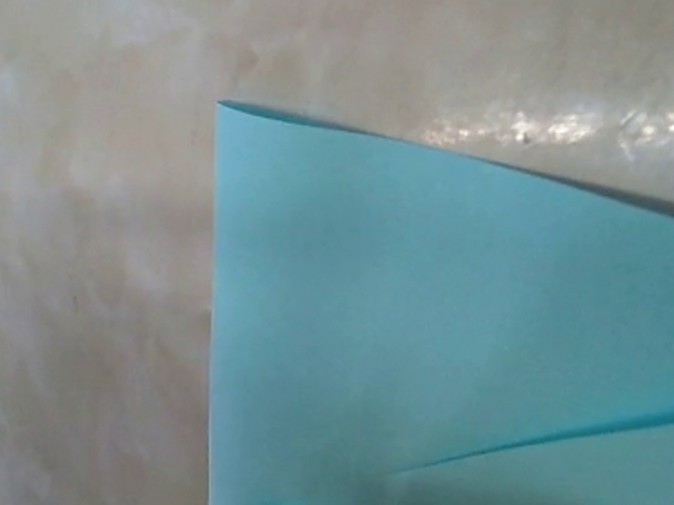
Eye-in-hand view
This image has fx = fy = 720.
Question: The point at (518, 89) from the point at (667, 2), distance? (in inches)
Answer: about 0.5 in

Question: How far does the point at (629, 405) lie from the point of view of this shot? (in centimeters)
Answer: about 6.1 cm

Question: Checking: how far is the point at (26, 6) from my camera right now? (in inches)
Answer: about 4.8 in

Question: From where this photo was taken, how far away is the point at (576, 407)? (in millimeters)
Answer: about 64 mm

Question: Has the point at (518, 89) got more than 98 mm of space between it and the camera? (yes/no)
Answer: no

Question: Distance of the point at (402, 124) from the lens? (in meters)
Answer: about 0.072 m

